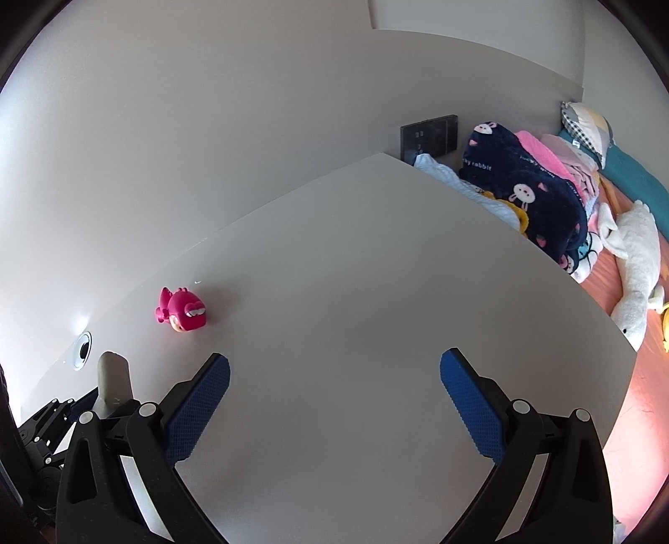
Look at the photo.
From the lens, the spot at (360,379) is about 187 millimeters away.
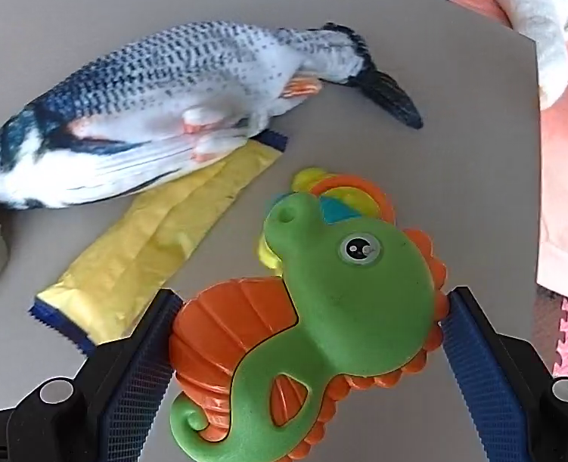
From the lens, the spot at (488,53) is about 340 millimeters away.
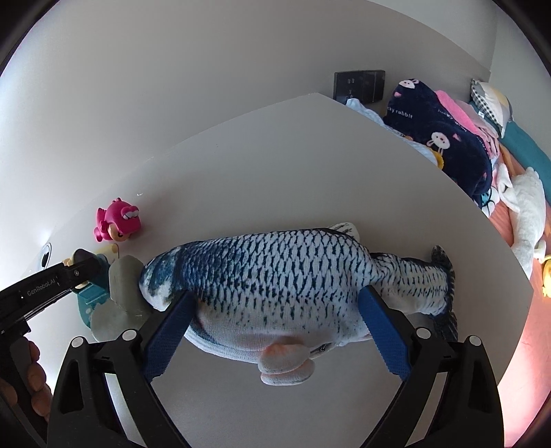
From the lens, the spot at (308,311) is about 100 millimeters away.
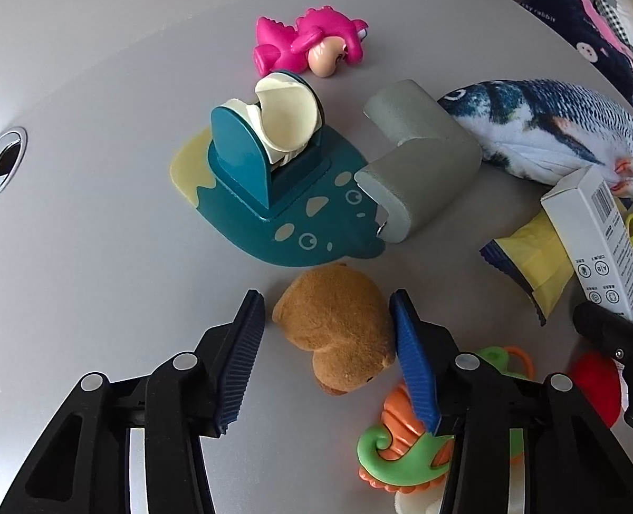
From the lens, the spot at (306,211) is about 144 millimeters away.
